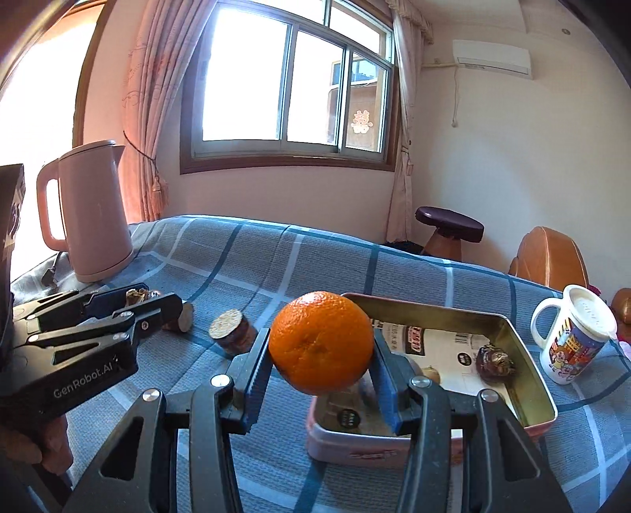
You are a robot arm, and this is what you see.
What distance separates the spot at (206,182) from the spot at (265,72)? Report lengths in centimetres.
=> 77.1 centimetres
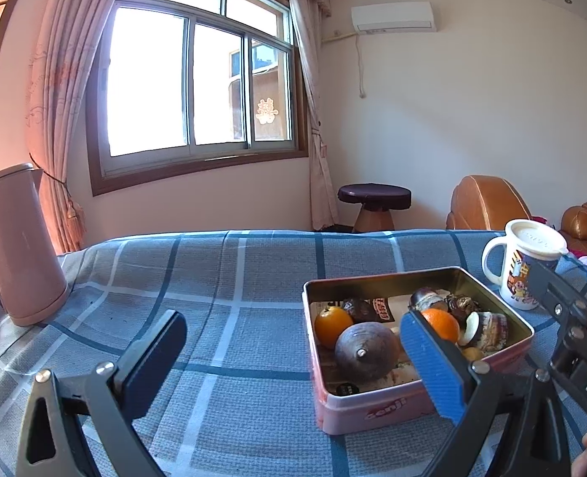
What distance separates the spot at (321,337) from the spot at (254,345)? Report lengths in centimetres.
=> 7.0 centimetres
